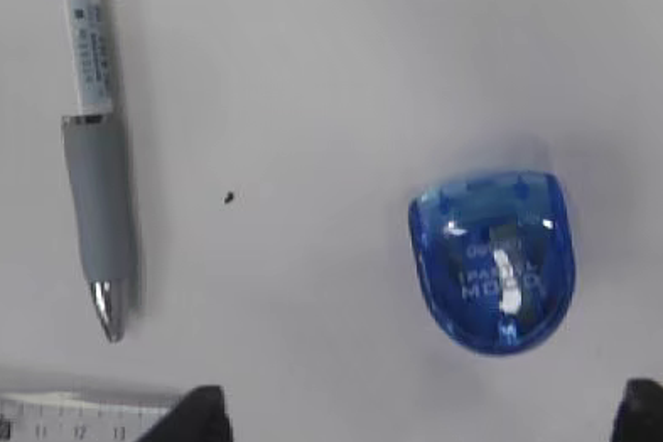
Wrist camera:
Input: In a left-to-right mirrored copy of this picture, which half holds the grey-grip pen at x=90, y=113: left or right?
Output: right
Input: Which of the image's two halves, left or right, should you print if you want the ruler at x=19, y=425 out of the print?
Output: right
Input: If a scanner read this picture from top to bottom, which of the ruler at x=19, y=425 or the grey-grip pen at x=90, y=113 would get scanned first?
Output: the grey-grip pen
